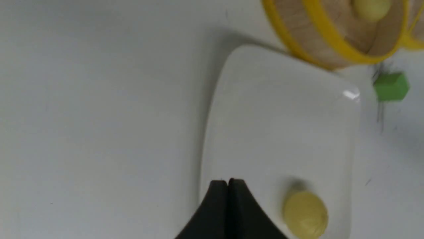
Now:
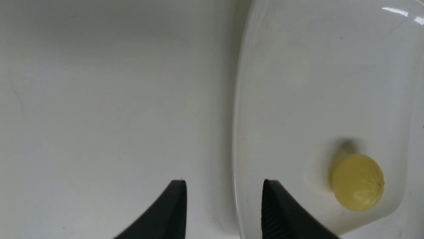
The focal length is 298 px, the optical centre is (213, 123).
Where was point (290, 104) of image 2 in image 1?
[252, 139]
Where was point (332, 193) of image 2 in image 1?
[285, 225]
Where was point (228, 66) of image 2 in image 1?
[206, 101]
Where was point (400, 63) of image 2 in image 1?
[341, 125]
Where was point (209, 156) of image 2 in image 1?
[185, 169]
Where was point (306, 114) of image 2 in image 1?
[264, 150]
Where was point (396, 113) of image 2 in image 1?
[339, 165]
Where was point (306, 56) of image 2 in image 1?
[266, 105]
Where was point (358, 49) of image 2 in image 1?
[306, 108]
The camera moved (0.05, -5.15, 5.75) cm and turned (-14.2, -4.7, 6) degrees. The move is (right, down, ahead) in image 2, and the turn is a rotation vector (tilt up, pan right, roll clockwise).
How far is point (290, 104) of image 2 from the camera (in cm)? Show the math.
Same point in image 1: (252, 139)
Lens distortion: small
With the camera's turn undone = (252, 139) rotated by (14.2, 4.7, -6) degrees = (276, 58)
Parallax in y = 58 − 104 = -46 px
Pixels from centre = 58 − 123 = -65 px
Depth = (focal length × move down − pixels from centre × move ahead) / parallax = (298 × (-5.15) − (-65) × 5.75) / (-46) = (-1534.7 − (-373.75)) / (-46) = -1160.95 / (-46) = 25.2 cm
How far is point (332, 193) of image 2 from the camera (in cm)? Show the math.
Same point in image 1: (285, 225)
Lens distortion: small
With the camera's turn undone = (285, 225) rotated by (14.2, 4.7, -6) degrees = (314, 140)
Parallax in y = 140 − 193 = -53 px
Pixels from centre = 140 − 123 = 17 px
Depth = (focal length × move down − pixels from centre × move ahead) / parallax = (298 × (-5.15) − 17 × 5.75) / (-53) = (-1534.7 − 97.75) / (-53) = -1632.45 / (-53) = 30.8 cm
